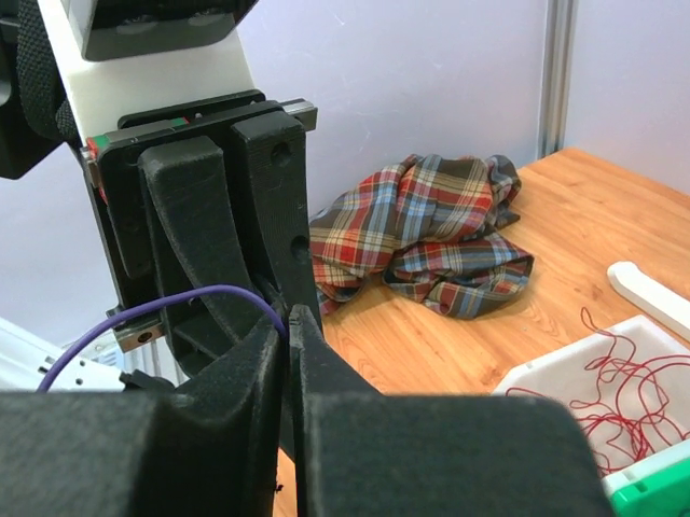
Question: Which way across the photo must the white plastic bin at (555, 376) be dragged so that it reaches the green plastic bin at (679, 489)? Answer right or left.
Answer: Right

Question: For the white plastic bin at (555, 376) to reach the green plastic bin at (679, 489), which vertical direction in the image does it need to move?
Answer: Down

